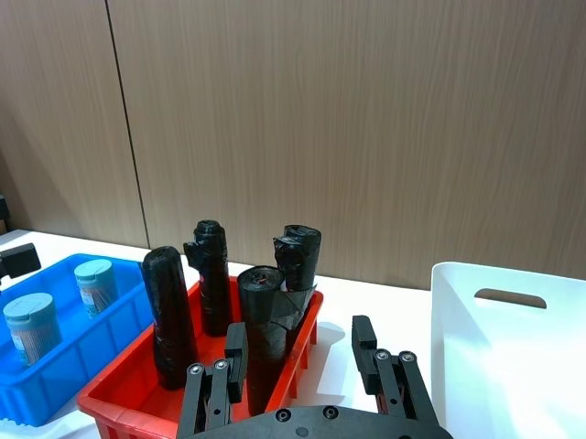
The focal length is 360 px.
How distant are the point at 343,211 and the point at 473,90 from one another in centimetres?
25.3

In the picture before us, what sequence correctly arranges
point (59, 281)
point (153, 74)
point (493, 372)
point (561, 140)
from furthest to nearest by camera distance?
point (153, 74)
point (59, 281)
point (561, 140)
point (493, 372)

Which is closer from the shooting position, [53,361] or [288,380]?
[288,380]

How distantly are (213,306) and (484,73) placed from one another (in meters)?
0.466

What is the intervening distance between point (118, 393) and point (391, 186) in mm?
444

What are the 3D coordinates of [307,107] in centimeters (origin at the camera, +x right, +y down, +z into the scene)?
(2.4, -17.3, 55.3)

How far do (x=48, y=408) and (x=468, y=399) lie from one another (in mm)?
450

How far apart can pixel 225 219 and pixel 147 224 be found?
0.590 feet

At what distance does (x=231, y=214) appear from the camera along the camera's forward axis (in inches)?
26.09

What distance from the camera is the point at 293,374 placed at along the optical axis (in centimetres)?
34.7

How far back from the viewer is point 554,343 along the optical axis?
428 millimetres

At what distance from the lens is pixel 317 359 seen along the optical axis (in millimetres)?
456

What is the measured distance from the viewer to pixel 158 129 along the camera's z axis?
0.648 metres

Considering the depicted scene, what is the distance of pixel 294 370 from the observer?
35.0 cm

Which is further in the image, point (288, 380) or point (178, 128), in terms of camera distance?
point (178, 128)

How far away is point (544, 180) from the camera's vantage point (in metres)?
0.485

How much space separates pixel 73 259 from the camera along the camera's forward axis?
56.4 cm

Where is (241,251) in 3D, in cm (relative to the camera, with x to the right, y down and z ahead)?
(-9.6, 6.1, 68.7)

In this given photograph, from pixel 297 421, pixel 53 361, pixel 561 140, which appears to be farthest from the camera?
pixel 561 140

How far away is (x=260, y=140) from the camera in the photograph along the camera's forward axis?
1.954ft

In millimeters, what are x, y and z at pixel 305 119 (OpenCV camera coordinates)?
(21, -157, 561)

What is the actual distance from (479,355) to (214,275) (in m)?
0.350

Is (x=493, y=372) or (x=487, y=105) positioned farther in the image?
(x=487, y=105)
